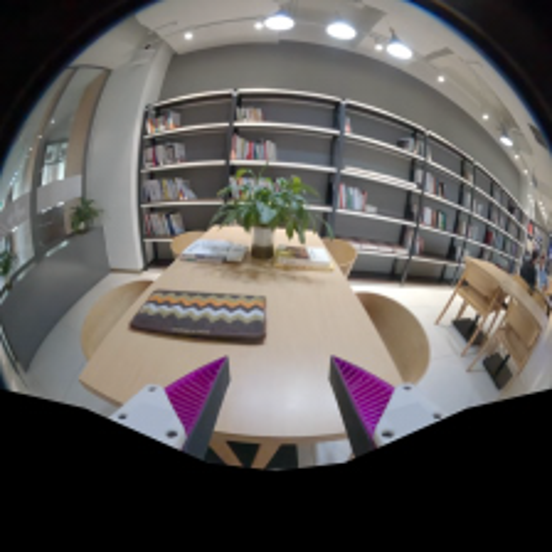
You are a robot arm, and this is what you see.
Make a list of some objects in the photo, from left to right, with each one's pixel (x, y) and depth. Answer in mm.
- wooden chair: [102, 316]; 529 mm
- book: [171, 311]; 499 mm
- wooden chair: [183, 240]; 1212 mm
- book: [203, 250]; 861 mm
- green potted plant: [259, 205]; 695 mm
- wooden table: [279, 393]; 339 mm
- book: [284, 257]; 837 mm
- wooden chair: [346, 255]; 1216 mm
- wooden chair: [402, 333]; 603 mm

